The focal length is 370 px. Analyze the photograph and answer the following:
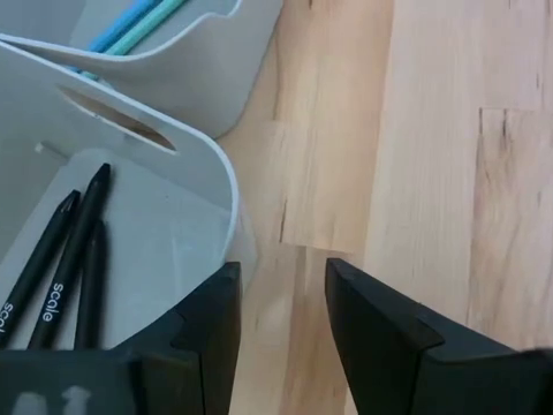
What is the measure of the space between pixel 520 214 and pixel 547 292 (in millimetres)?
32

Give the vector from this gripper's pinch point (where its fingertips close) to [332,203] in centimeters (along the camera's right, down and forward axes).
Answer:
(2.4, -2.2, 6.4)

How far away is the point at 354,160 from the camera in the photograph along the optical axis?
0.178 meters

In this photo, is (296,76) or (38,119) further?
(296,76)

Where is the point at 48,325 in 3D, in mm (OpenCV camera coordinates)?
(-104, 54, 162)

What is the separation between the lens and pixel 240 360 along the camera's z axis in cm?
16.0

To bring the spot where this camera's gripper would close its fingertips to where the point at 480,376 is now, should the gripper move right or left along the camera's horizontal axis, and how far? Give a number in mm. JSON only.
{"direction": "right", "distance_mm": 23}

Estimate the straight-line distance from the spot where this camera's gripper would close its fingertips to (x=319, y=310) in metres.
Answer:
0.060

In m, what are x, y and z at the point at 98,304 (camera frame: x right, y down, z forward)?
(-0.082, 0.045, 0.165)

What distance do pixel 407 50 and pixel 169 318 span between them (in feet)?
0.583

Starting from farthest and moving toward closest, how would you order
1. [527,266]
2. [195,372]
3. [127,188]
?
1. [127,188]
2. [527,266]
3. [195,372]

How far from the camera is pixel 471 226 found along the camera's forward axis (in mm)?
165

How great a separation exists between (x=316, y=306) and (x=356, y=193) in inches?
2.12

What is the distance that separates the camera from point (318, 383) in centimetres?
15.4

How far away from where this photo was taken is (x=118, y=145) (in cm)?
17.5

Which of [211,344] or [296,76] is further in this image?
[296,76]

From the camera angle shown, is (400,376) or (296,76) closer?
(400,376)

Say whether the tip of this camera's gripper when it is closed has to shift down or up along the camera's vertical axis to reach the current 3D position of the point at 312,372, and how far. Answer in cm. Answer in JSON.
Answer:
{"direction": "down", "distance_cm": 4.8}

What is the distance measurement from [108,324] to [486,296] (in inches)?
6.45

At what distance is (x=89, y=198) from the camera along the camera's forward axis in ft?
0.576

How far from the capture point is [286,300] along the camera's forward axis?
0.539 ft

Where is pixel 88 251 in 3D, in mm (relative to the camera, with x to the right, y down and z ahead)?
(-90, 21, 172)

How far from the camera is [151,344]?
5.8cm

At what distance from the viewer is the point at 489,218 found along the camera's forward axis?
0.542 feet

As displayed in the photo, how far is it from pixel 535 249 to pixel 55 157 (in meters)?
0.226

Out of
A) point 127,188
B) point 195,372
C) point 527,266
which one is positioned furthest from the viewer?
point 127,188
